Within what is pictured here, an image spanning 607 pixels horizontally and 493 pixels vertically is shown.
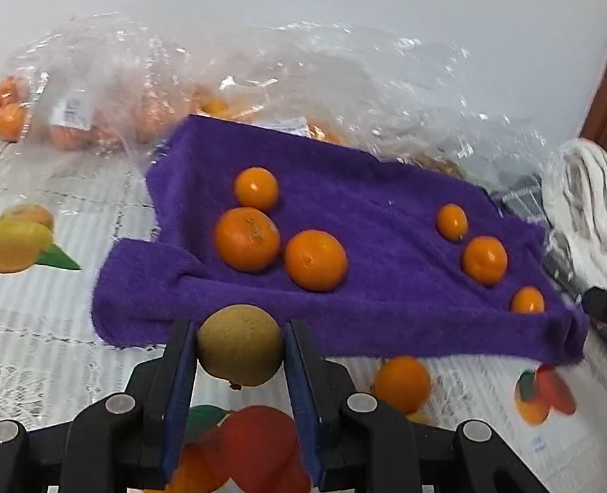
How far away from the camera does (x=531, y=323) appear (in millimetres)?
257

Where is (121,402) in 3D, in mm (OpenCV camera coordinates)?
(-37, 34, 71)

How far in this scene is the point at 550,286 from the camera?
0.309 meters

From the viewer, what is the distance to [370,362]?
0.223m

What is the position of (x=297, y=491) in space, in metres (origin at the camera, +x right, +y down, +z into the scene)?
(0.001, 0.110, 0.150)

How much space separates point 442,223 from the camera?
0.363 m

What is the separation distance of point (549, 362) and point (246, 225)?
276mm

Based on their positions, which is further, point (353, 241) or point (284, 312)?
point (353, 241)

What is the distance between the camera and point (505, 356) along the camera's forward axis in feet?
0.872

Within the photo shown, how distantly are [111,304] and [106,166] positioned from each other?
165 millimetres

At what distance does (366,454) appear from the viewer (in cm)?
6.7

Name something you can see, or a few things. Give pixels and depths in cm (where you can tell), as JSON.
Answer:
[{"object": "purple towel", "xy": [371, 298]}, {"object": "brownish-green round fruit", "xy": [239, 344], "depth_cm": 10.8}]

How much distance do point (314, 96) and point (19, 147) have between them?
0.290 m

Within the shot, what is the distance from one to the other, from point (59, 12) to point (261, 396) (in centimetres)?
42.9

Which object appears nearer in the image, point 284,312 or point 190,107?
point 284,312

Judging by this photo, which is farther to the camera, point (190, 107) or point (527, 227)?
point (527, 227)

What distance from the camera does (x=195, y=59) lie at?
36.7cm

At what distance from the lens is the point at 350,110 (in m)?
0.392
